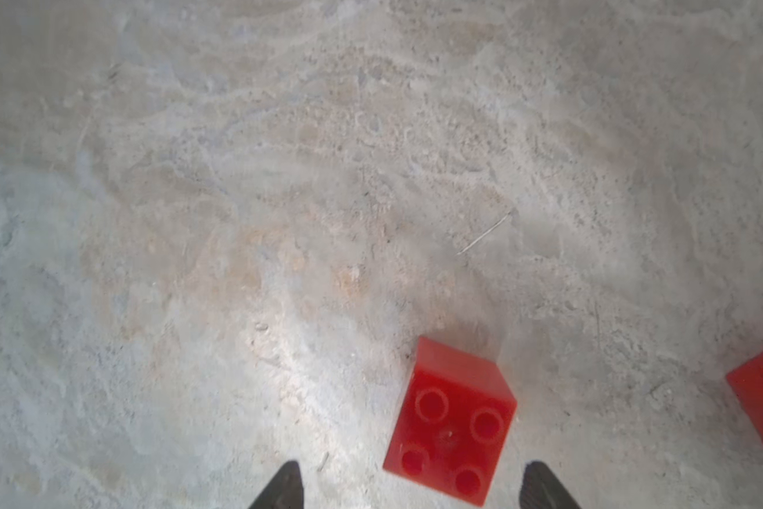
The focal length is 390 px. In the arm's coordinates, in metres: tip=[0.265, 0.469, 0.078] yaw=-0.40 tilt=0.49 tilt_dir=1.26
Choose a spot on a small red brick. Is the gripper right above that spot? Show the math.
Small red brick: at (448, 420)
Where the gripper would land: (419, 438)
Error right in the picture: about 0.009 m
Error up in the picture: about 0.005 m
Picture right, in the arm's axes = (cos(yaw), sin(yaw)) = (cos(-0.40), sin(-0.40)) = (0.921, -0.389)
Picture up, in the arm's axes = (-sin(yaw), cos(yaw)) = (0.389, 0.921)
Move = error right * picture right + error up * picture up = 0.009 * (0.921, -0.389) + 0.005 * (0.389, 0.921) = (0.010, 0.001) m
New position = tip + move = (0.265, 0.469) + (0.010, 0.001) = (0.275, 0.470) m
Distance to move = sqrt(0.010^2 + 0.001^2) = 0.010 m
Lined up (within 0.02 m)? 0.010 < 0.02, so yes
